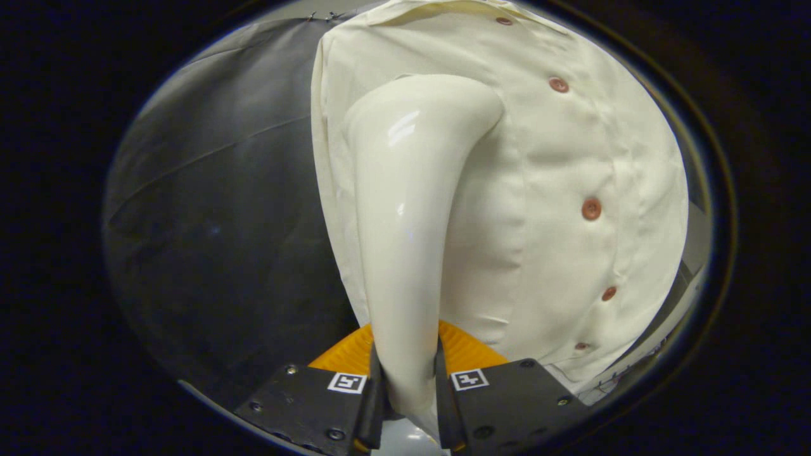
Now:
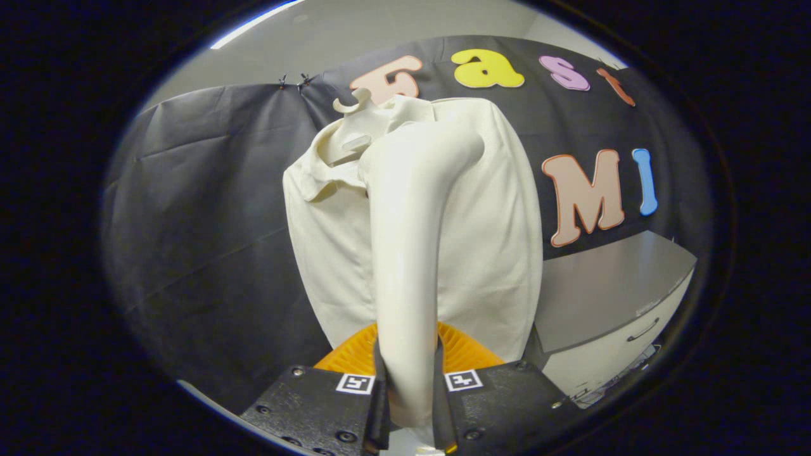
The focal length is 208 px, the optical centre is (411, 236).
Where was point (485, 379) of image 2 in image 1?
on the gripper
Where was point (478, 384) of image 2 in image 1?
on the gripper
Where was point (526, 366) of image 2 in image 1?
on the gripper
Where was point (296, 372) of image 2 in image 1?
on the gripper
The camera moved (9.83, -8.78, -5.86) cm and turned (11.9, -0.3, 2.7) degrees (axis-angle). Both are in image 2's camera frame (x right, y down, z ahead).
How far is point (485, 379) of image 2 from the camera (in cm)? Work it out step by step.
In image 1: it moves with the camera, so can't triangulate
Depth ≈ 5.8 cm
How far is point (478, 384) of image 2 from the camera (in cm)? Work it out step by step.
In image 1: it moves with the camera, so can't triangulate
Depth ≈ 5.6 cm
